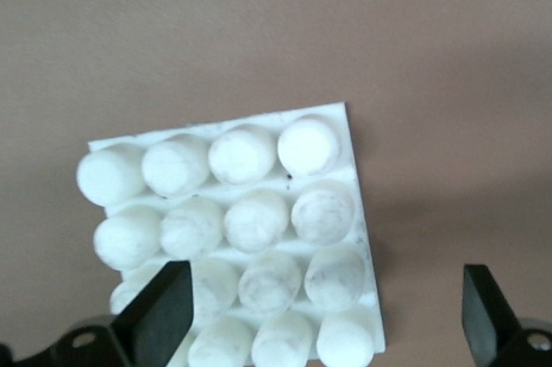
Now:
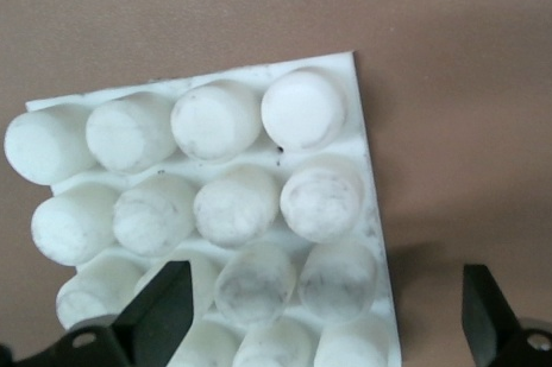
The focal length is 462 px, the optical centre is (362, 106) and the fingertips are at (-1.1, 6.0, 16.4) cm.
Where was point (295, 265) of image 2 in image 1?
[301, 267]
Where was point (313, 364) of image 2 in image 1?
[316, 344]
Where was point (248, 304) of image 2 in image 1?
[265, 297]
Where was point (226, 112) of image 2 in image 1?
[252, 149]
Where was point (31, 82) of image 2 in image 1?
[94, 127]
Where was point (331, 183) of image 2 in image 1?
[330, 201]
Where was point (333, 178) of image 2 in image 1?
[331, 197]
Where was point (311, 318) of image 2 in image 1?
[314, 308]
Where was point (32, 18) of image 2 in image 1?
[95, 77]
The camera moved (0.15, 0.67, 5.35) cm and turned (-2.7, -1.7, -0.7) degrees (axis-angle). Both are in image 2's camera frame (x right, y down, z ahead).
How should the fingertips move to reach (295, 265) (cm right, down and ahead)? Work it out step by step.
In image 1: (301, 267)
Lens distortion: small
Without the rotation = (301, 267) rotated by (2.7, 1.7, 0.7) degrees = (314, 242)
Shift in y = 242 − 265 = -23 px
Pixels from centre = 242 − 106 = 136 px
Depth = (focal length × move down − pixels from centre × move ahead) / shift = (462 × 0.67 − 136 × 5.35) / (-23) = (309.54 − 727.6) / (-23) = -418.06 / (-23) = 18.2 cm
Right of the camera = (x − centre x) × depth / focal length = (295 − 362) × 18.2 / 462 = -2.6 cm
Down from the camera = (y − centre y) × depth / focal length = (265 − 106) × 18.2 / 462 = 6.3 cm
Offset = (right, down, depth) − fingertips = (-2.6, 6.3, 18.2) − (-1.1, 6.0, 16.4) = (-1.5, 0.3, 1.8) cm
Between the fingers? no
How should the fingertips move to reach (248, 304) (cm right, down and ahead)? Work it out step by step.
In image 1: (265, 297)
Lens distortion: small
Without the rotation = (265, 297) rotated by (2.7, 1.7, 0.7) degrees = (279, 270)
Shift in y = 270 − 304 = -34 px
Pixels from centre = 270 − 106 = 164 px
Depth = (focal length × move down − pixels from centre × move ahead) / shift = (462 × 0.67 − 164 × 5.35) / (-34) = (309.54 − 877.4) / (-34) = -567.86 / (-34) = 16.7 cm
Right of the camera = (x − centre x) × depth / focal length = (248 − 362) × 16.7 / 462 = -4.1 cm
Down from the camera = (y − centre y) × depth / focal length = (304 − 106) × 16.7 / 462 = 7.2 cm
Offset = (right, down, depth) − fingertips = (-4.1, 7.2, 16.7) − (-1.1, 6.0, 16.4) = (-3.0, 1.2, 0.3) cm
Between the fingers? maybe
